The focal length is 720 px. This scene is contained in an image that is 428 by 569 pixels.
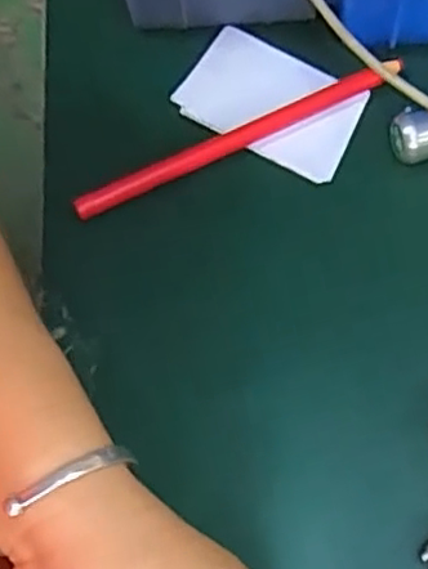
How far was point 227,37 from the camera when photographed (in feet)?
1.274

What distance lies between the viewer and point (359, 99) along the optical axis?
364 mm

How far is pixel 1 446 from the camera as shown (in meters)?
0.231

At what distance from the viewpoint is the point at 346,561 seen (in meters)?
0.280

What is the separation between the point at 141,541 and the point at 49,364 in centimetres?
7.0

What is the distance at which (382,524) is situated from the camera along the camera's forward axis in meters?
0.285

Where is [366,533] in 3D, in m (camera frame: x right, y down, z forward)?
(0.063, 0.104, 0.284)

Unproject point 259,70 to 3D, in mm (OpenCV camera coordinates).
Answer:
(25, -102, 381)

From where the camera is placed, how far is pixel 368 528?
11.23 inches

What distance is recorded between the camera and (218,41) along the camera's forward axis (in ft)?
1.267

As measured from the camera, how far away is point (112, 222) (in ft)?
1.159

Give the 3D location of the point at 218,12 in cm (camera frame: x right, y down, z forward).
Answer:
(0.6, -12.6, 38.1)

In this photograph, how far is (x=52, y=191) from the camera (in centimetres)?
35.2

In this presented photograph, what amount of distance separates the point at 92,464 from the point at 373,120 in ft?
0.728

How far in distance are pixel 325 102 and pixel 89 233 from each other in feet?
0.418
